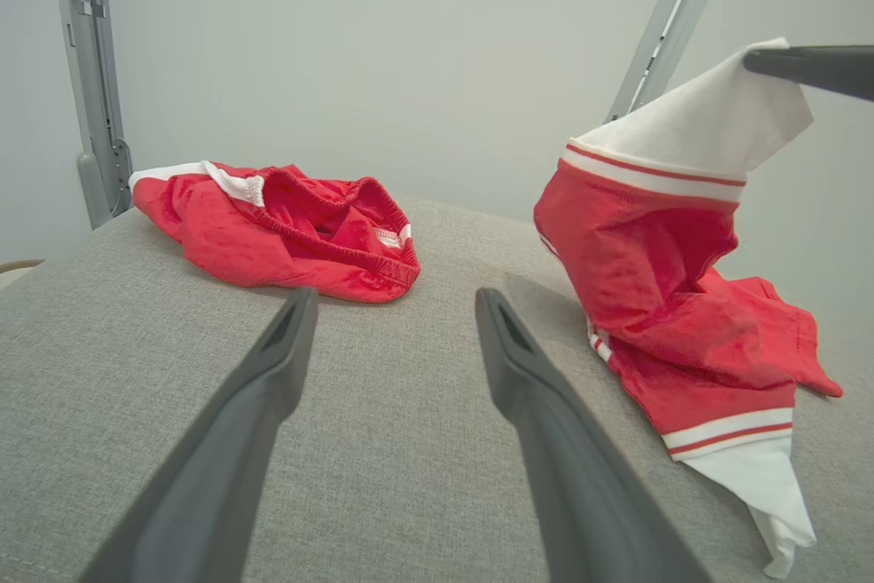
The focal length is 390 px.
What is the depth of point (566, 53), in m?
0.684
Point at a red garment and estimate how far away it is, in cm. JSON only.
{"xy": [702, 338], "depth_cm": 25.9}
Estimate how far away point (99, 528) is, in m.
0.172
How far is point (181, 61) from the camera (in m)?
0.766
